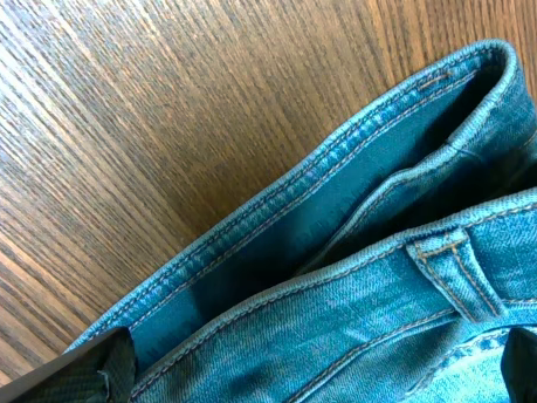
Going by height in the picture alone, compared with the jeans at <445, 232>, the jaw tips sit lower.
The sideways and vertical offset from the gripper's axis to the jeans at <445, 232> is 1.2 inches right and 1.0 inches up.
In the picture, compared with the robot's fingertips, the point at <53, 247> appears higher.
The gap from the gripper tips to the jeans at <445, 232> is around 1.7 inches.
